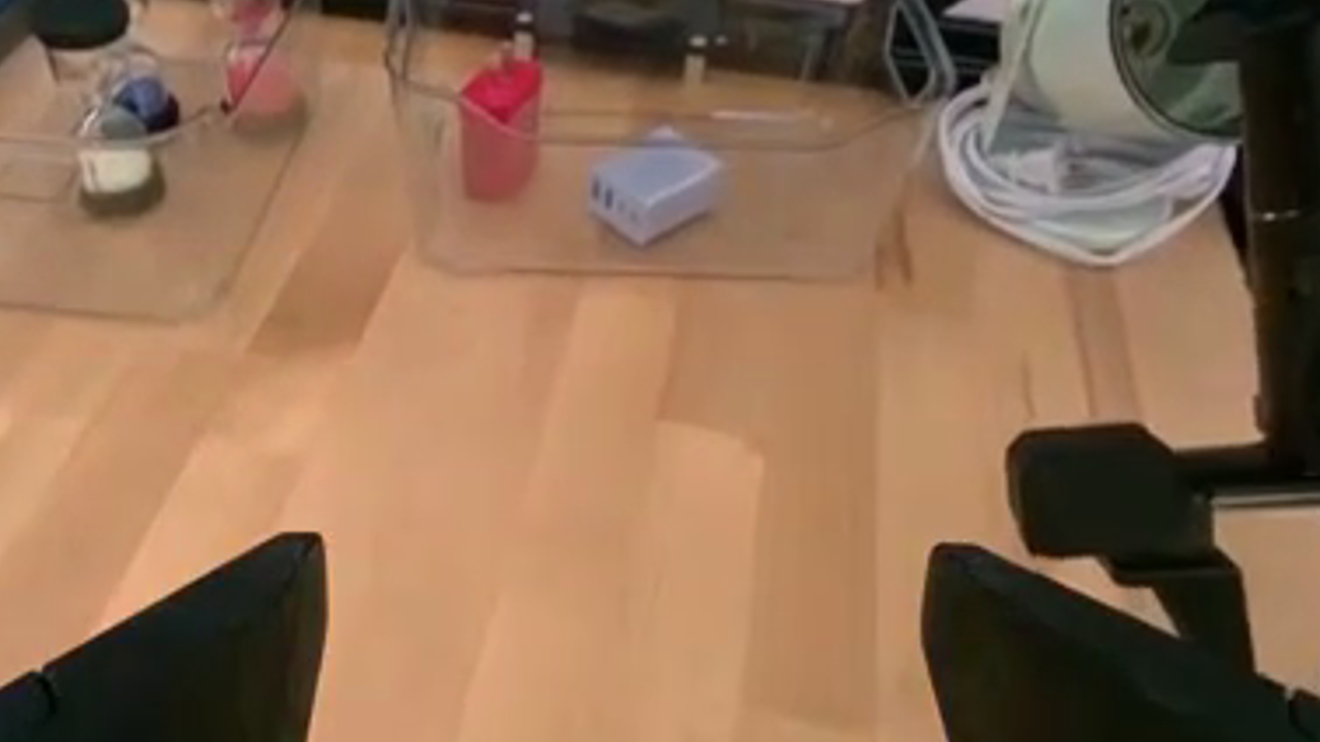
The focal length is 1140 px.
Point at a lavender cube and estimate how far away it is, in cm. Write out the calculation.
Pixel: (652, 194)
Edges: (599, 215), (709, 154)
Size in pixels = sqrt((709 - 599)^2 + (215 - 154)^2) = 126 px
Real size: about 5.7 cm
Distance = focal length * real size / size in pixels = 1140 * 5.7 / 126 = 51.6 cm
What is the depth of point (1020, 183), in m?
0.584
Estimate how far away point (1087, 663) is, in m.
0.080
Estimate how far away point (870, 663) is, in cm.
41.2
